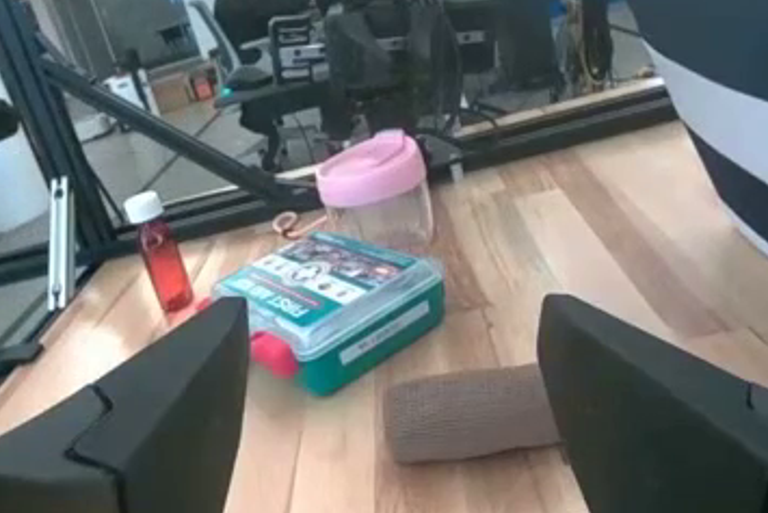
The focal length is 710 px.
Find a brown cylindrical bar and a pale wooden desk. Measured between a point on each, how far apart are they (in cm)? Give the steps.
Brown cylindrical bar: at (472, 410), depth ≈ 34.4 cm
Pale wooden desk: at (347, 501), depth ≈ 35.4 cm
Offset across the image ≈ 7.8 cm
Depth offset = 35.4 − 34.4 = 1.0 cm
Distance = √(offset across the image² + depth offset²) = √(7.8² + 1.0²) = 7.9 cm
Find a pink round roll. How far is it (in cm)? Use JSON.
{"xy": [375, 180], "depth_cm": 56.1}
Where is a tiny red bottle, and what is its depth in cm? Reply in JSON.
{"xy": [159, 260], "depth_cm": 63.0}
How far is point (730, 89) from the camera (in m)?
0.32
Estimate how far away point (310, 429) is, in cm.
41.7
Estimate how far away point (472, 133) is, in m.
0.81
